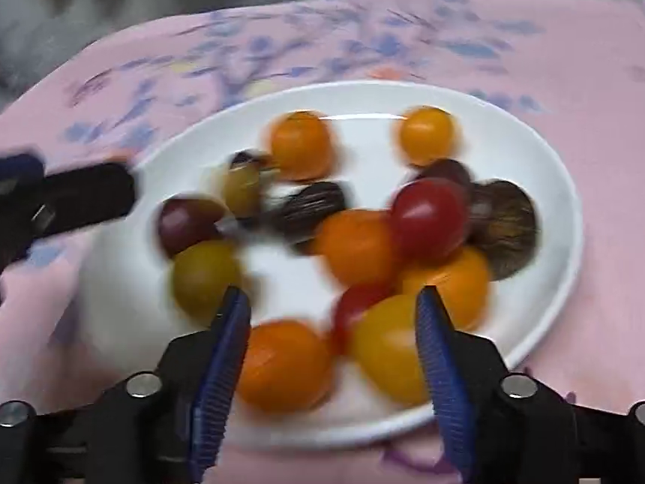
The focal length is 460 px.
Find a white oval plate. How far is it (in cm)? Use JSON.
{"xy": [128, 315], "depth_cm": 20.1}
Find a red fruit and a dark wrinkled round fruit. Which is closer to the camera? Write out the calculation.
Red fruit: at (428, 214), depth ≈ 16.5 cm
Dark wrinkled round fruit: at (503, 214), depth ≈ 18.9 cm
Comparison: 16.5 < 18.9
Closer to the camera: red fruit
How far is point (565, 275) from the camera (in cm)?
16.3
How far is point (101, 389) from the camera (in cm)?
18.4
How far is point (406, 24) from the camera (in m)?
0.45
